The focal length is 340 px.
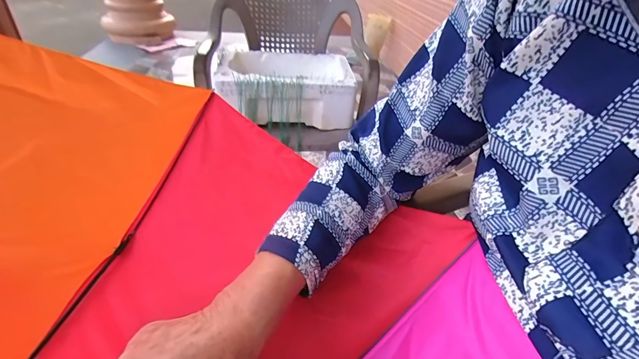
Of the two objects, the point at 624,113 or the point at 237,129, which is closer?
the point at 624,113

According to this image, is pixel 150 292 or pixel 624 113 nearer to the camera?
pixel 624 113

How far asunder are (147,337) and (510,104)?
0.283 meters

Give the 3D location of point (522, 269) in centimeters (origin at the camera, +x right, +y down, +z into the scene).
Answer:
(11.9, 5.3, 20.2)

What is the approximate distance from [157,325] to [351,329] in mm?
168

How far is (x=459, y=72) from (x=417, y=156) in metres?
0.079

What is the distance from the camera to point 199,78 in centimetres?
84.4

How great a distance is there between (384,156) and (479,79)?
0.335 ft

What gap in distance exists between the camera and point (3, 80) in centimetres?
35.5

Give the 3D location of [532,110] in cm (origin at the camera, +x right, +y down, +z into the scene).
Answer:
(12.7, -4.1, 20.5)

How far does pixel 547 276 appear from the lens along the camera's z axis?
0.622 feet

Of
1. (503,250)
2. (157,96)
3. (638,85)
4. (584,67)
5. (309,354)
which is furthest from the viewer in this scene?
(157,96)

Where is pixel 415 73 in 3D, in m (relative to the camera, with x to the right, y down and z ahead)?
(0.084, -0.092, 0.299)

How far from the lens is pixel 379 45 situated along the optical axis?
232.2 cm

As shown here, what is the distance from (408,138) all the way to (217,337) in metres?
0.215

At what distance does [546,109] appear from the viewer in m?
0.200

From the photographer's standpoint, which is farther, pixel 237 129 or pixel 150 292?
pixel 237 129

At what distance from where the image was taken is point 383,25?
2303 mm

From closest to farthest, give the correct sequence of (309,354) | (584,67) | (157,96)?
(584,67)
(309,354)
(157,96)

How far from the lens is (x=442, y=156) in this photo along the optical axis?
12.00 inches

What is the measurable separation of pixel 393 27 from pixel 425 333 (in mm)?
2349

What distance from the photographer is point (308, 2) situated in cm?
104.4

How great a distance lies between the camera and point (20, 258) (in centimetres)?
29.6
